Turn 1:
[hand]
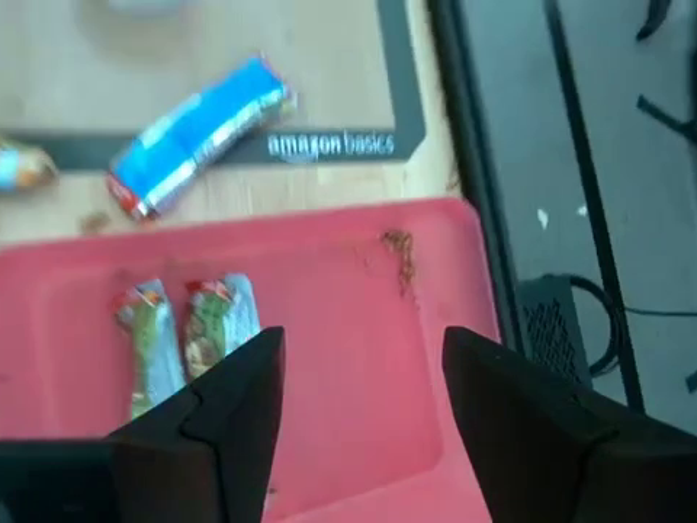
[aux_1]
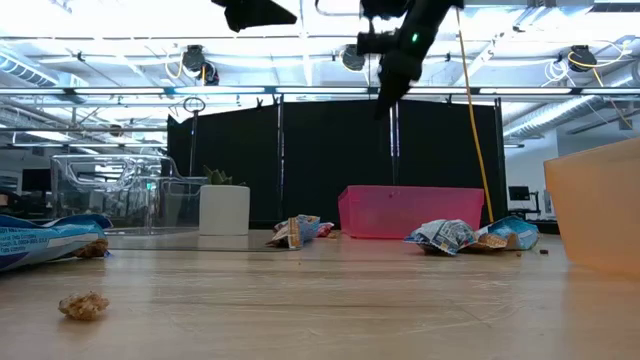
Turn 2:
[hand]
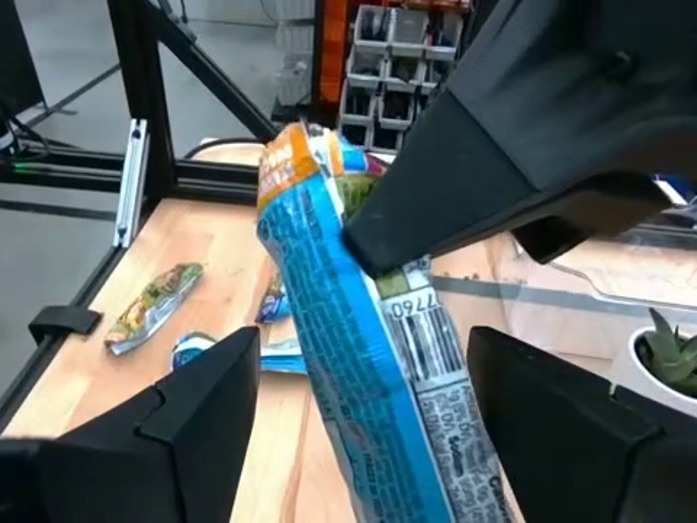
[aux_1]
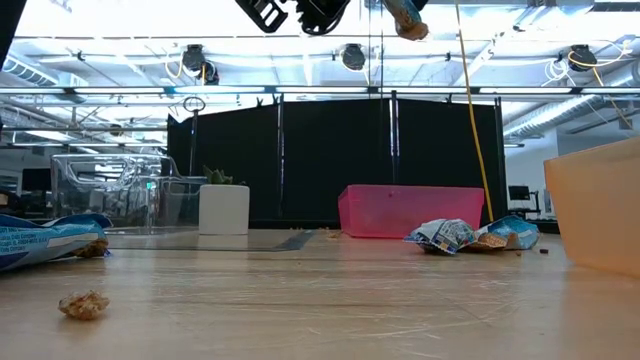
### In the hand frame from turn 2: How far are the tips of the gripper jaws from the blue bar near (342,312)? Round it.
I'd put it at 2 cm.

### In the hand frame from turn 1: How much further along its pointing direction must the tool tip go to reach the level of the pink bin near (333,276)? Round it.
Roughly 19 cm.

